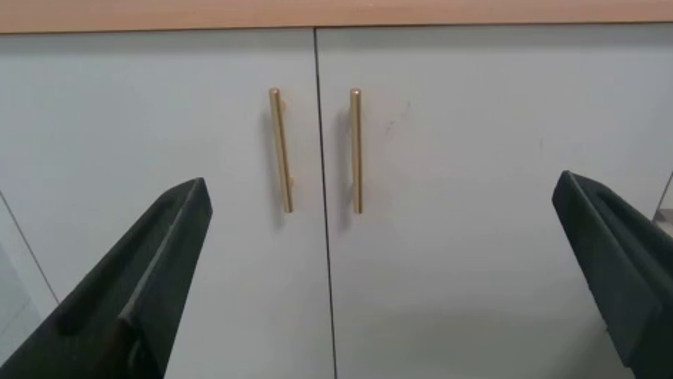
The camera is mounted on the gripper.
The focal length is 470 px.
Prompt: Guess how far the spot at [240, 102] is from the lens.
Response: Around 19.4 inches.

Prompt: How far does the spot at [82, 236] sit from the cabinet doors seen at [316, 205]?
Response: Around 12.1 inches.

Prompt: The cabinet doors seen at [316, 205] or the spot at [446, 10], which one's closer?
Response: The spot at [446, 10].

Prompt: Looking at this photo, what's the depth of the spot at [637, 77]?
Response: Around 18.2 inches.

